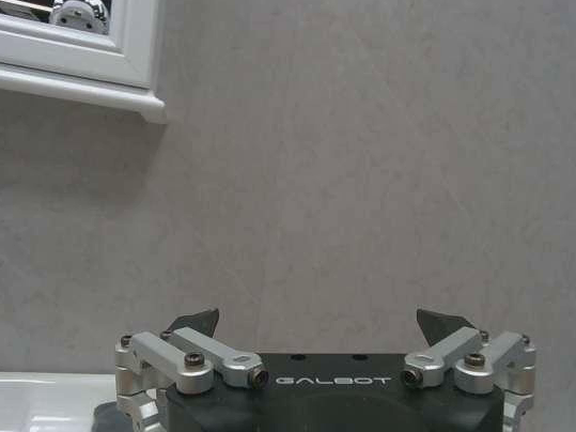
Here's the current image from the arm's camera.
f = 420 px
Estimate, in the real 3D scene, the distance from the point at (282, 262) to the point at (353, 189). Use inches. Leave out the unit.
6.2
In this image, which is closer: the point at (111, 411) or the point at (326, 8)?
point at (111, 411)
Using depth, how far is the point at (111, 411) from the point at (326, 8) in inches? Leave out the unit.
24.8
